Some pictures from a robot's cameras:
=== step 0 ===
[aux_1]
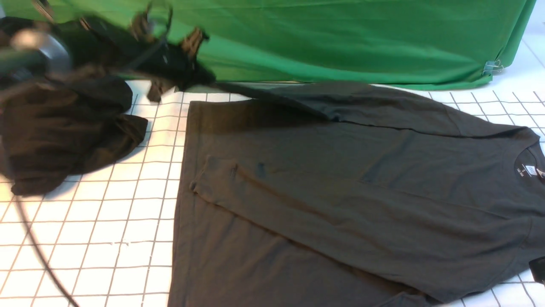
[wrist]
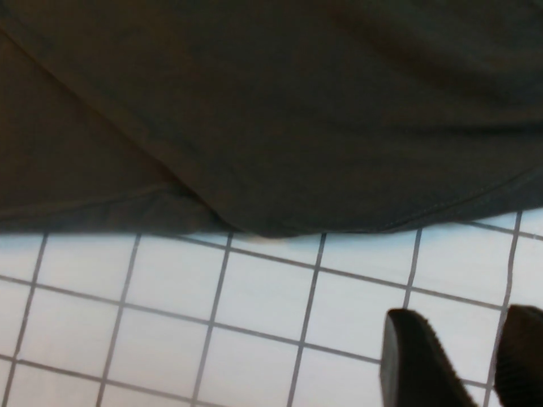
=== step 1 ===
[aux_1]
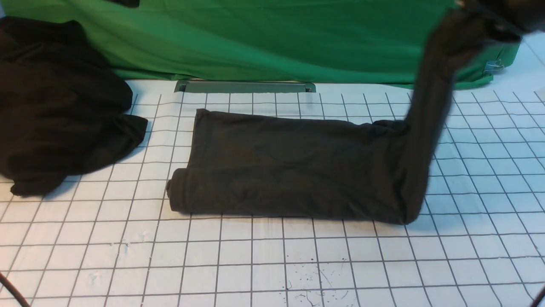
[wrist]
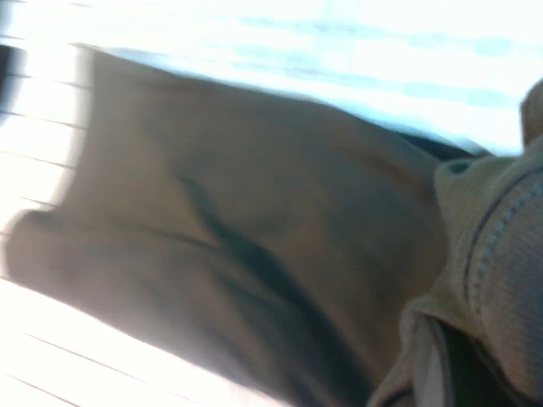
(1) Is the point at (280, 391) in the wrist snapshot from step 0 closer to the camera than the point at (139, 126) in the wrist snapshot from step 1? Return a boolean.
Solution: True
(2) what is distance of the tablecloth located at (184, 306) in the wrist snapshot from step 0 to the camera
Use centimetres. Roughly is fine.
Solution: 27 cm.
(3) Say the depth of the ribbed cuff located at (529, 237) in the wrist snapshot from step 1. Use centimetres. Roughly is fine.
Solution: 10 cm.
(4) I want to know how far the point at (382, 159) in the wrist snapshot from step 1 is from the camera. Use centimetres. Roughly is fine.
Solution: 39 cm.
